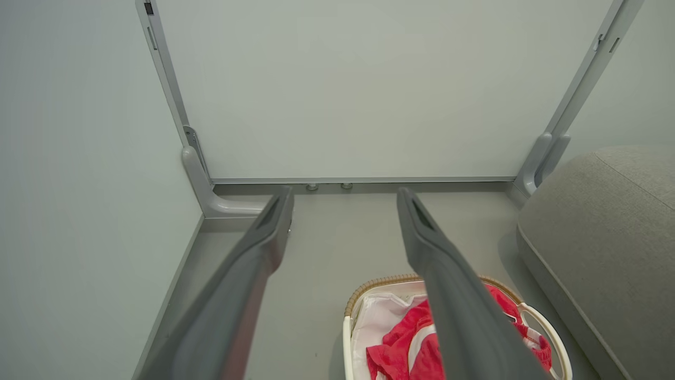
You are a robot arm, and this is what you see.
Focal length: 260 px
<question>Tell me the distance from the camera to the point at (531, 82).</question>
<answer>Approx. 24.9 in</answer>
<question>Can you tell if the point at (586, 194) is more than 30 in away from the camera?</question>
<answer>No</answer>
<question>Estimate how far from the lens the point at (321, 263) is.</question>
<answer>Approx. 24.2 in</answer>
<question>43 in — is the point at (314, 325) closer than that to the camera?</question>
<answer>Yes</answer>
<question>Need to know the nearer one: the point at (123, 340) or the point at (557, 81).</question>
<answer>The point at (123, 340)</answer>
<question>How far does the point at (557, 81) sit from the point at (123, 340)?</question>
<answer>Approx. 40.5 in</answer>
